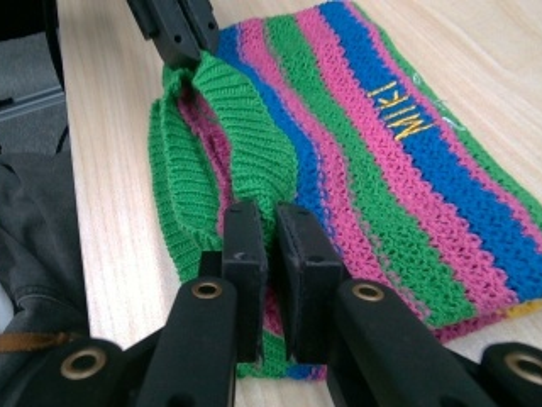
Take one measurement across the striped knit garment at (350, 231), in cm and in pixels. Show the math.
True span ≈ 12.4 cm
Edges: (199, 65), (448, 339)
Span in the image = √((448 − 199)² + (339 − 65)²) = 370 px
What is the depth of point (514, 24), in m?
0.203
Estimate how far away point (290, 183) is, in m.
0.112
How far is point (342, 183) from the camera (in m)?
0.121
